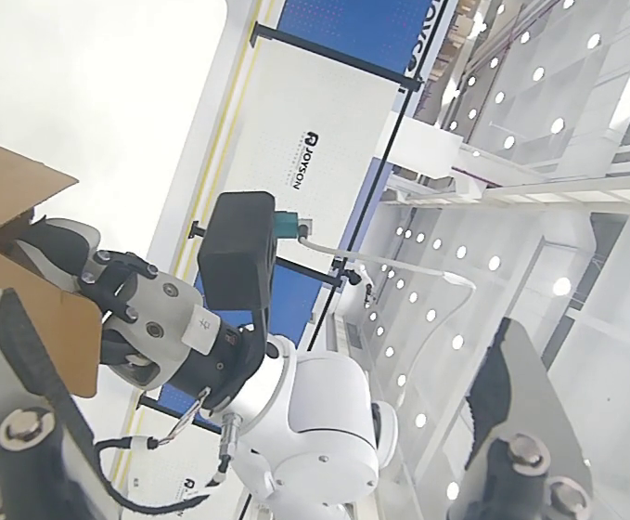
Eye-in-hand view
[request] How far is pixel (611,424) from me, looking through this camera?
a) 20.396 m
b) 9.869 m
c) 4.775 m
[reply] c) 4.775 m
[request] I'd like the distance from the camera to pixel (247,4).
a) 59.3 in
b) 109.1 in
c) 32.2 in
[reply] b) 109.1 in
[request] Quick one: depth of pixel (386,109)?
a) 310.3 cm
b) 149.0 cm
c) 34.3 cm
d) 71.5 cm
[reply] a) 310.3 cm
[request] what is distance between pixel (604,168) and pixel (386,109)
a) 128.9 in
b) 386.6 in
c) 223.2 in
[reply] a) 128.9 in
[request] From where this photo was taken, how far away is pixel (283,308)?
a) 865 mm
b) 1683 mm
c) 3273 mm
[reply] c) 3273 mm
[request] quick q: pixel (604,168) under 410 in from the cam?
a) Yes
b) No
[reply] a) Yes
